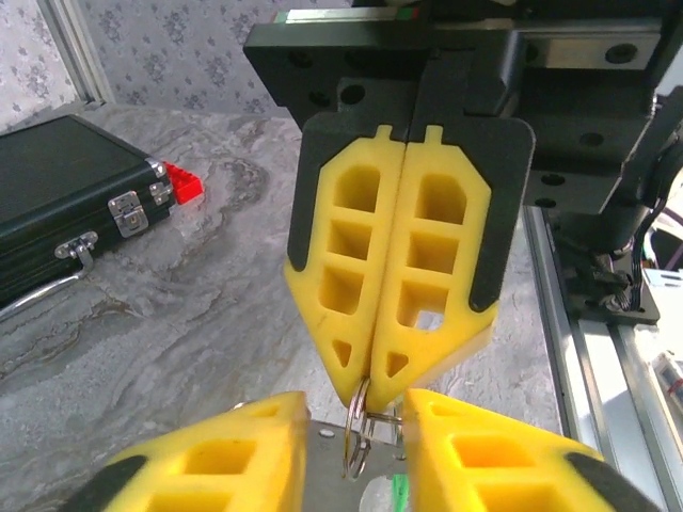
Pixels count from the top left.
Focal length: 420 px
1. is the gripper right of the black case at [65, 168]
True or false?
true
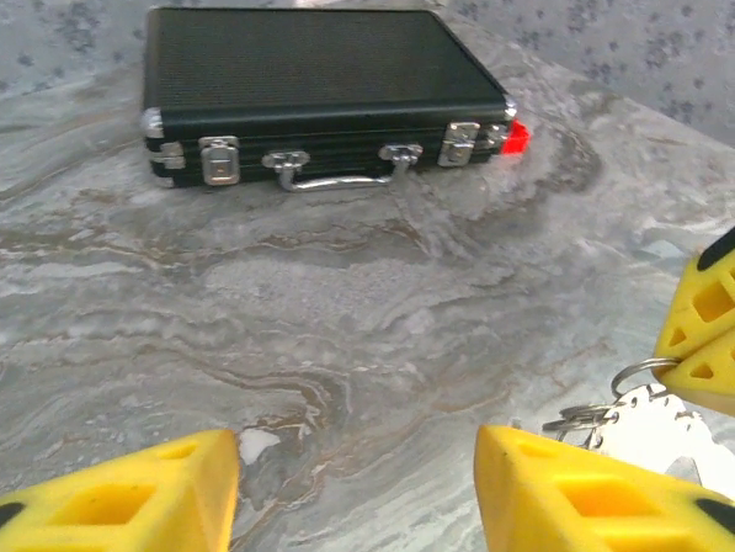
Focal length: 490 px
2. is the gripper right of the black hard case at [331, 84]
True or false?
true
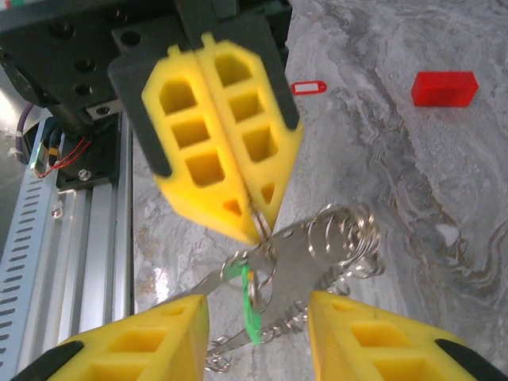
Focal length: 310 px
3. is the gripper right of the red block
True or false?
false
